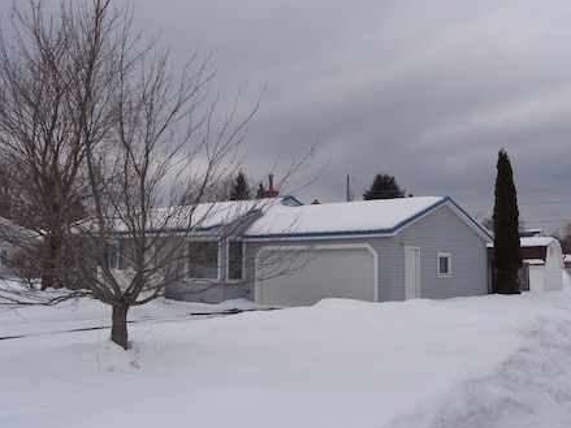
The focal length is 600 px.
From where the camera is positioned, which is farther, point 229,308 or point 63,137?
point 229,308

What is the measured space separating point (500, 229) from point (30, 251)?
963 inches

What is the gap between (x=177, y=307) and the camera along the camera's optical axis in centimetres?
2051

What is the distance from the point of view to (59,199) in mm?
6569

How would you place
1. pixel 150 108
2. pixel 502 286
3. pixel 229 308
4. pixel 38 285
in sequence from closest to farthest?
pixel 150 108
pixel 38 285
pixel 229 308
pixel 502 286

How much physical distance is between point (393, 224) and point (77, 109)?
47.8 feet

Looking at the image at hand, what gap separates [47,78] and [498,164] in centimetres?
2502

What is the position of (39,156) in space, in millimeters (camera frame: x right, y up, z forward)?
(-2870, 669, 6987)

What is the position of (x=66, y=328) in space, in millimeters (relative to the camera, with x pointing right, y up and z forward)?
(-5264, -2757, 14473)

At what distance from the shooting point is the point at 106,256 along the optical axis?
6981mm

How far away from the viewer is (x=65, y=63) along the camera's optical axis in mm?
6961

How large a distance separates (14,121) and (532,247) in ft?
96.8

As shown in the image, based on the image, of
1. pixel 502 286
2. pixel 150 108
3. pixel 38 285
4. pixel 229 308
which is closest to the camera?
pixel 150 108

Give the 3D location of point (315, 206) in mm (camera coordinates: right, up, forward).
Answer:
(1269, 331, 25207)

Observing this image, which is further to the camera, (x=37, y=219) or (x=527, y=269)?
(x=527, y=269)

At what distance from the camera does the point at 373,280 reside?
20.2 meters

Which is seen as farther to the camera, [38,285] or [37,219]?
[38,285]

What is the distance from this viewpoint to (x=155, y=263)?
22.7 feet

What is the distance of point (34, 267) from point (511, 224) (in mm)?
24292

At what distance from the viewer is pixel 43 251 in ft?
22.8

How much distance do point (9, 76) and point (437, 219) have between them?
18418 mm

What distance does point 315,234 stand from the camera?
68.5 feet

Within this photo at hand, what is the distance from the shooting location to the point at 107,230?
704cm
